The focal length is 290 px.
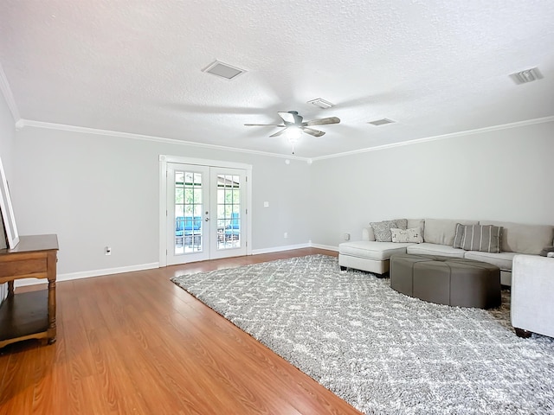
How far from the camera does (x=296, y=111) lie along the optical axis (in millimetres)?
3840

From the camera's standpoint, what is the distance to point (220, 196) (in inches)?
245

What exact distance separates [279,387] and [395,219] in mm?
4846

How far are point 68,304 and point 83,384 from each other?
193cm

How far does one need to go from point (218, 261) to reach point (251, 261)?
0.68 m

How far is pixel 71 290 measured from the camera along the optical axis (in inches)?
159

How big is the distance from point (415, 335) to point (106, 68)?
373 cm

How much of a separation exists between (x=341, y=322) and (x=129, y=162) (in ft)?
14.5

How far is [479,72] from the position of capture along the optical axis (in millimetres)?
2717

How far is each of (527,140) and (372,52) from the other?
3675 mm

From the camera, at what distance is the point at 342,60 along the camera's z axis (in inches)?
98.6

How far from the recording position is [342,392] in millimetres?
1864

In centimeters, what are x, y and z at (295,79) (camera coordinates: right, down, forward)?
(19, -127, 289)

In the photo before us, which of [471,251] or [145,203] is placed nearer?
[471,251]

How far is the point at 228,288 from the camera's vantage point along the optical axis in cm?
407

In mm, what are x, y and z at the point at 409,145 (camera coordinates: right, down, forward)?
(2651, -1243, 5828)

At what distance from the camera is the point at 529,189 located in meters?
4.42

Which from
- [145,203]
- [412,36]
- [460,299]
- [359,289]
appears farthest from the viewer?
[145,203]

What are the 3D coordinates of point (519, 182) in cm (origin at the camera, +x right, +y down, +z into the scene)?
(378, -38, 451)

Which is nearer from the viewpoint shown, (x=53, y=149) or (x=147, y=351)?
(x=147, y=351)

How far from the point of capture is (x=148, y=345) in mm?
2529

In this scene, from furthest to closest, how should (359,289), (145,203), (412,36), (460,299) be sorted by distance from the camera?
1. (145,203)
2. (359,289)
3. (460,299)
4. (412,36)

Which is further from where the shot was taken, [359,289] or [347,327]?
[359,289]
